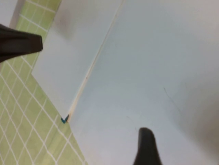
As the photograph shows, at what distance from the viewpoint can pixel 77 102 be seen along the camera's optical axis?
279mm

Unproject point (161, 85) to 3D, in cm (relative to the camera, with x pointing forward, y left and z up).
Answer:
(19.3, -4.9, 0.1)

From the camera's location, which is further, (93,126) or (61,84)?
(61,84)

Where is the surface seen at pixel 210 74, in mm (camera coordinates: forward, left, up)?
(165, -80, 9)

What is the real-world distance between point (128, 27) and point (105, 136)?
12.6 centimetres

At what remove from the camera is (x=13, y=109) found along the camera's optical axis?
440mm

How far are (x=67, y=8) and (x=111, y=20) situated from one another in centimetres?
12.9

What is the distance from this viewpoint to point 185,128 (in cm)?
16.9

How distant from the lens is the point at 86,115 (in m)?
0.260

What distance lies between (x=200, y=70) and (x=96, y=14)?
0.174 meters

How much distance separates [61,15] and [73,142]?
219 millimetres

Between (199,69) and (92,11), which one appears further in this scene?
(92,11)

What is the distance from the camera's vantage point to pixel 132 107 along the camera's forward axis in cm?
21.0

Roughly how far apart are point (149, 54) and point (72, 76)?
0.132 m

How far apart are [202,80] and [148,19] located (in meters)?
0.090

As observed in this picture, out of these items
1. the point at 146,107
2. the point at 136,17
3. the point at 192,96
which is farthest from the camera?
the point at 136,17

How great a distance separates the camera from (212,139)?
6.07 inches

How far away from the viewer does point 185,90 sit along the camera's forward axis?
0.578ft

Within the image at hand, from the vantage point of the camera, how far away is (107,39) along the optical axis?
262 mm

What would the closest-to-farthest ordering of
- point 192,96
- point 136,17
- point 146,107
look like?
point 192,96 → point 146,107 → point 136,17

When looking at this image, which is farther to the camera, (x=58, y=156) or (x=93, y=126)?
(x=58, y=156)

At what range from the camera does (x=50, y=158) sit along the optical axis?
0.318 m

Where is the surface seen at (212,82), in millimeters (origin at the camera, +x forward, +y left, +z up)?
(163, -80, 3)
